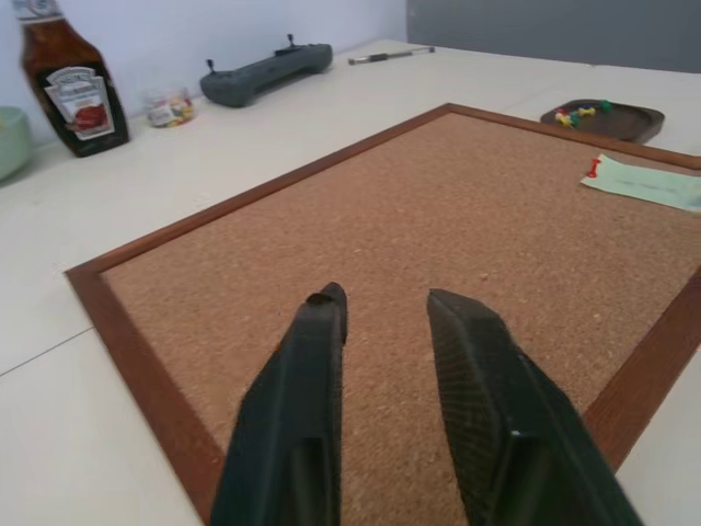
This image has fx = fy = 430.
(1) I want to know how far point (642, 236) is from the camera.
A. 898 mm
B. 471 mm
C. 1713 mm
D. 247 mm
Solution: D
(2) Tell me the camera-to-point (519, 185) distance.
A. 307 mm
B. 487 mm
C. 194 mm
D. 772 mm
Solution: A
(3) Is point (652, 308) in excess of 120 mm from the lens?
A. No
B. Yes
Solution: B
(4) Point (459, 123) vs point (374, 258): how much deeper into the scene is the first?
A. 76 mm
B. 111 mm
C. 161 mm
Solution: C
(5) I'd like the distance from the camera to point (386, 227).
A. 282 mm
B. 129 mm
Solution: A
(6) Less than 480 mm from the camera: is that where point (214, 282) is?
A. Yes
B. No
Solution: A
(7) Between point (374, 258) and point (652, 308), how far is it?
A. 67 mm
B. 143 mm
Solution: B
